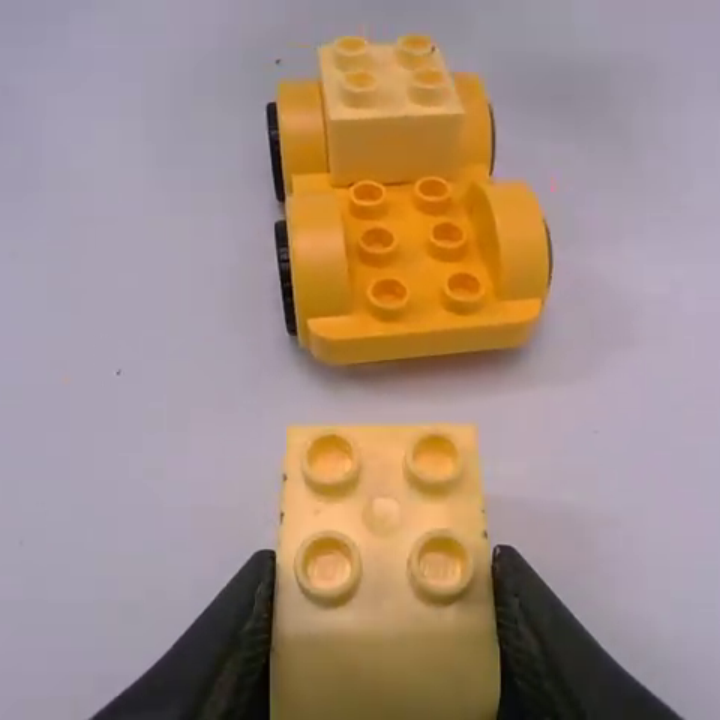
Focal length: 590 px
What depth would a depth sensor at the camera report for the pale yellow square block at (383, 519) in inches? 3.6
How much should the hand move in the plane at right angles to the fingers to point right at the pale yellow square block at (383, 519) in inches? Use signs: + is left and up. [0.0, 0.4]
